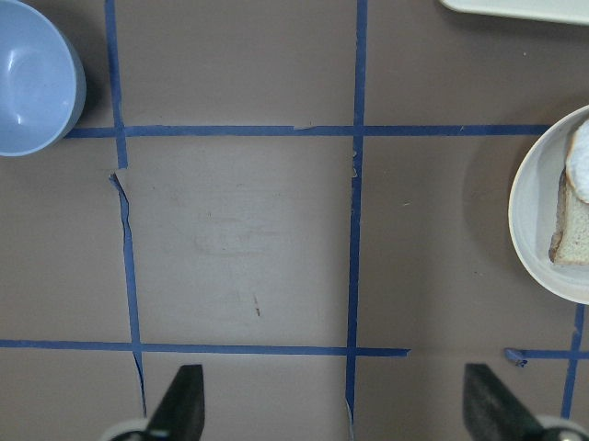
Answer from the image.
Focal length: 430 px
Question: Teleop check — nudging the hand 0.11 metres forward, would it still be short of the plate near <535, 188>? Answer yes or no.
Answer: Yes

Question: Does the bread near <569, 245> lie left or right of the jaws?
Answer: right

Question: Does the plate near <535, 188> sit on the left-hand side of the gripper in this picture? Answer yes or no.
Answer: No

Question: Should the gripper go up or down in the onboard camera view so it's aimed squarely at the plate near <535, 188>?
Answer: up

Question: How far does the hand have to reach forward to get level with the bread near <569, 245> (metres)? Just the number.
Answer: 0.261

